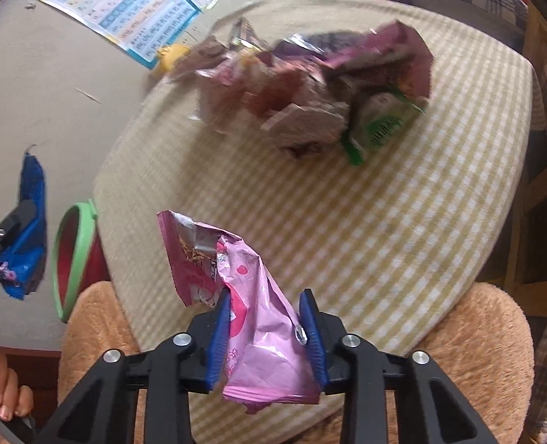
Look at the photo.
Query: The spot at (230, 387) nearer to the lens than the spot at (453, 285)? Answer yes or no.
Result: Yes.
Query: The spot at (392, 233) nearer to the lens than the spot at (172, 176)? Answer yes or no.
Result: Yes.
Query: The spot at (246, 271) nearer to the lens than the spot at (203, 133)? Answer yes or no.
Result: Yes.
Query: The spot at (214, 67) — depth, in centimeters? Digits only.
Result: 28.6
